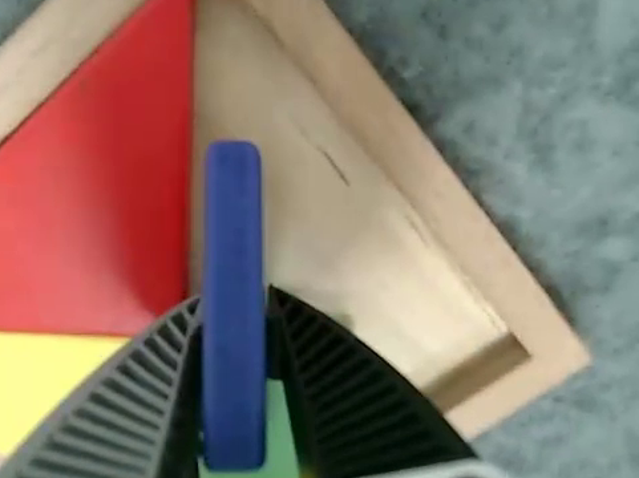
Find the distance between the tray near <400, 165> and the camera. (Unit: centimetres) 11.2
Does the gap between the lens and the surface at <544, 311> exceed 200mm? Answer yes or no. No
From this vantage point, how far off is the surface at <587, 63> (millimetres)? 116
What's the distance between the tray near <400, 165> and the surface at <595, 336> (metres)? 0.066
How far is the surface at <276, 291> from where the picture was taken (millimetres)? 120
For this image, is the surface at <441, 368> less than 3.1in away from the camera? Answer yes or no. No
